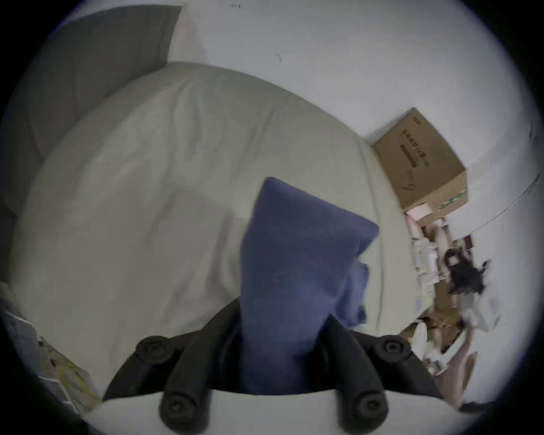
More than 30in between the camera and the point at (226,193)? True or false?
False.
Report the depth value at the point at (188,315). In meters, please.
0.17m.
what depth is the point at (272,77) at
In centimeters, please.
68cm.
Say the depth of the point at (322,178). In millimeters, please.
438mm.
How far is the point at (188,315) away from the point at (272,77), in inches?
41in.
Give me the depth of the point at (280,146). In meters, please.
0.42m.
